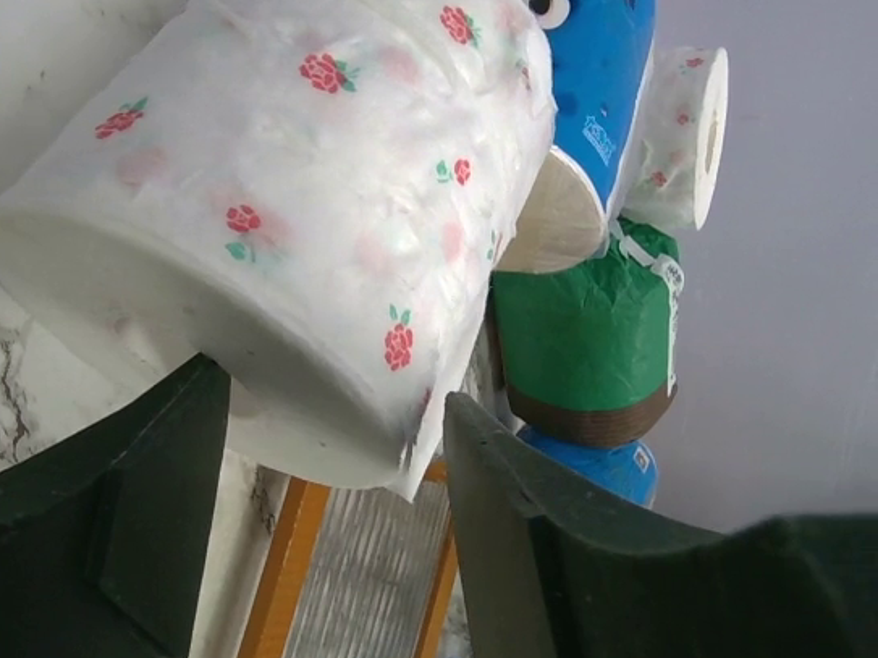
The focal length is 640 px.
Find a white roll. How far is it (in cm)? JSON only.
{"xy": [287, 198], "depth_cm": 11.6}
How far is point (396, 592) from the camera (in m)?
0.380
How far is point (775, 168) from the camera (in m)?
0.469
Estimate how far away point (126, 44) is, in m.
0.183
